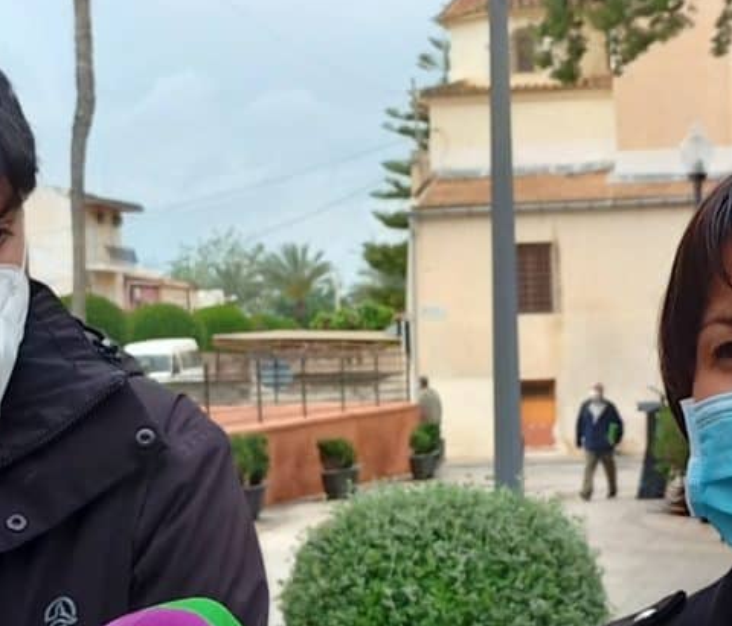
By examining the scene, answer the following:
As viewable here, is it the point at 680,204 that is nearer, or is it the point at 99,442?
the point at 99,442

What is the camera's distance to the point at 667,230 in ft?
114

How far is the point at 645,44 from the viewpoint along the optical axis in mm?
18596

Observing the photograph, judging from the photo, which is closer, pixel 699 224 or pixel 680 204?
pixel 699 224

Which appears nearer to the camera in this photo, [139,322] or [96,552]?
[96,552]

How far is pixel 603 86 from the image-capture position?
119 ft

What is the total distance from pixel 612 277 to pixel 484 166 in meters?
3.82

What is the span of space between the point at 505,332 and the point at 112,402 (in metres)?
6.11

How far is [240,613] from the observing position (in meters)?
2.01

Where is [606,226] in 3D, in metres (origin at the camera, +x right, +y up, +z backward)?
(4.99, 1.79, -35.03)

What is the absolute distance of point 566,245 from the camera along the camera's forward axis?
3514cm

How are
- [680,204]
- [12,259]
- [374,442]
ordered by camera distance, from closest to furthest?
[12,259] < [374,442] < [680,204]

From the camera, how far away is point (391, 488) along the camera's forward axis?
7033 mm

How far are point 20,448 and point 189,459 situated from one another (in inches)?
8.1

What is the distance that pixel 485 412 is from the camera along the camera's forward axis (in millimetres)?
35166

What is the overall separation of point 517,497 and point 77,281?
26542mm

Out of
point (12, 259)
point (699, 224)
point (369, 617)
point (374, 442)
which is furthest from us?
point (374, 442)

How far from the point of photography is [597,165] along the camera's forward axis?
118ft

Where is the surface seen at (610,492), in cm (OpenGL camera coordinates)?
(356, -262, -2423)

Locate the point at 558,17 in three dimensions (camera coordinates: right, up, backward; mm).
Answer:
(2062, 3145, -18187)

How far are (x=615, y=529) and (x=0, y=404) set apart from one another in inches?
702

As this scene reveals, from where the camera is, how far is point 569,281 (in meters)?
35.0

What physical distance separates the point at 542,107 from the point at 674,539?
19346 mm
